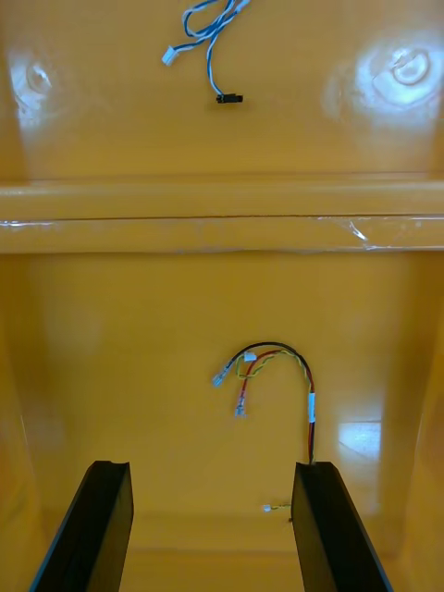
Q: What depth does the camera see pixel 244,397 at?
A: 26.7 centimeters.
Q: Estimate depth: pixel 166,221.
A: 16.7 centimeters.
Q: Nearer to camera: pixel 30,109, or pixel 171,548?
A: Pixel 30,109.
